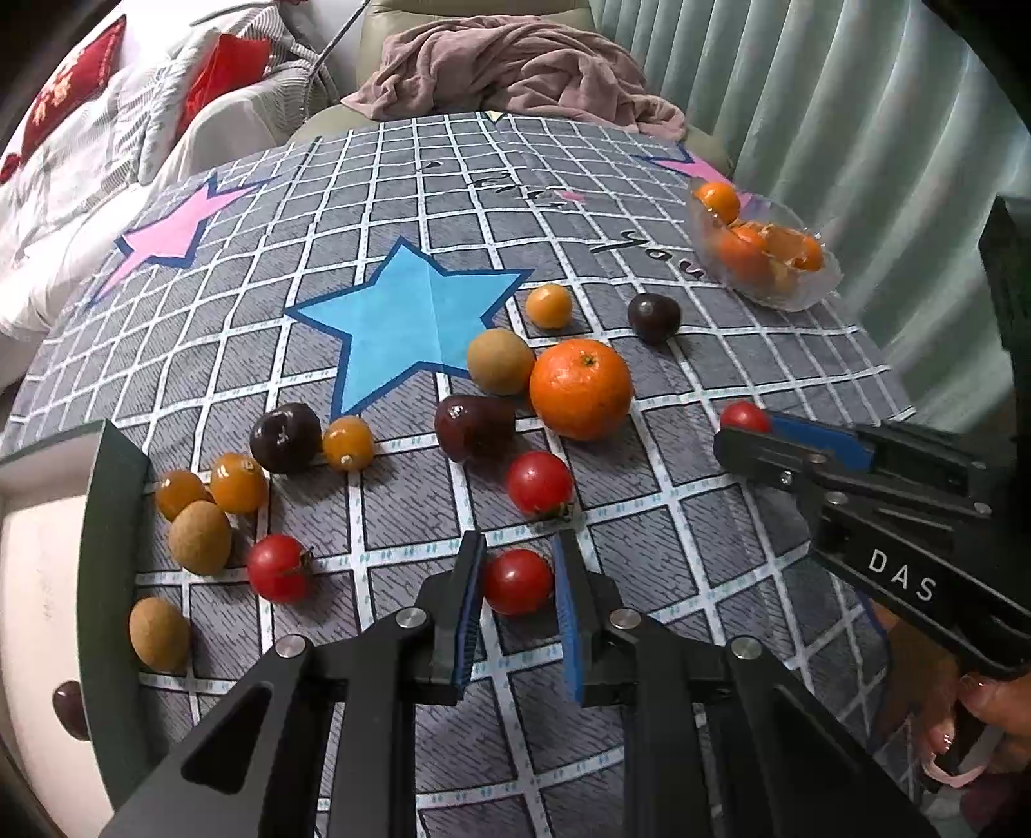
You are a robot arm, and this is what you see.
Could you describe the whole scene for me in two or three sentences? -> A grey cloth with a white grid and colourful stars is spread out, with red, orange, brown and dark round fruits scattered across it. Black grippers reach in from the bottom and the right, an open box sits on the left, and a clear bowl of orange fruit stands on the far right. Behind the cloth are a chair with a pinkish blanket on it, red cushions on a pale covered seat, and a pale green curtain.
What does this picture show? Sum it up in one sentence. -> Black grippers are reaching over a grey checked cloth scattered with small round fruits, and one of them has a small red fruit between its jaws.
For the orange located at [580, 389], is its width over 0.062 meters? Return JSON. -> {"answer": false}
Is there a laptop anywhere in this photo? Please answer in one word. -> No
